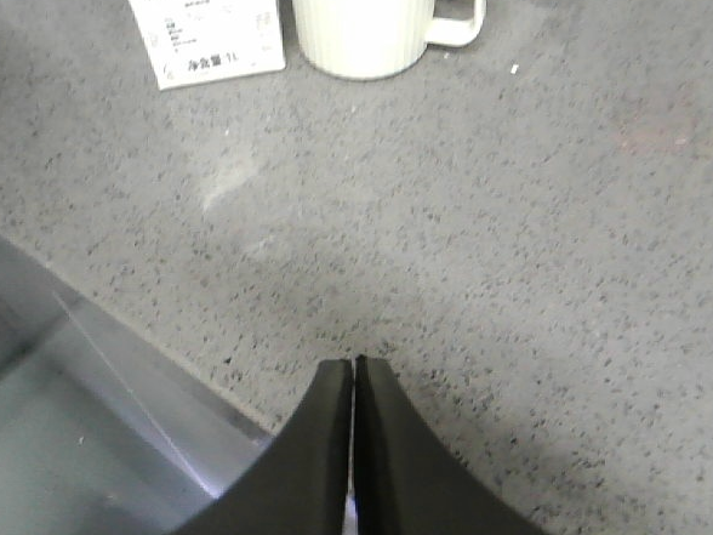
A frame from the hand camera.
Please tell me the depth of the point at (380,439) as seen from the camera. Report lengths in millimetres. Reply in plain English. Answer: From where the picture was taken, the point at (380,439) is about 84 millimetres away.
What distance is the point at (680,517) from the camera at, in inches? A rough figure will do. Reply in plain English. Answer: The point at (680,517) is at a depth of 8 inches.
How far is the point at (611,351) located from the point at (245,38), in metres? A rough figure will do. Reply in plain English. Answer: The segment joining the point at (611,351) and the point at (245,38) has a length of 0.23 metres.
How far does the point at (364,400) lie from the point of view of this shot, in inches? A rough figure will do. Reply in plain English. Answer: The estimated depth of the point at (364,400) from the camera is 4 inches.
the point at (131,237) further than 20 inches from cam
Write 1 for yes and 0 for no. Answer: 0
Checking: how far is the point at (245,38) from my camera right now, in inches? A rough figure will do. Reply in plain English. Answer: The camera sees the point at (245,38) at a depth of 12 inches.
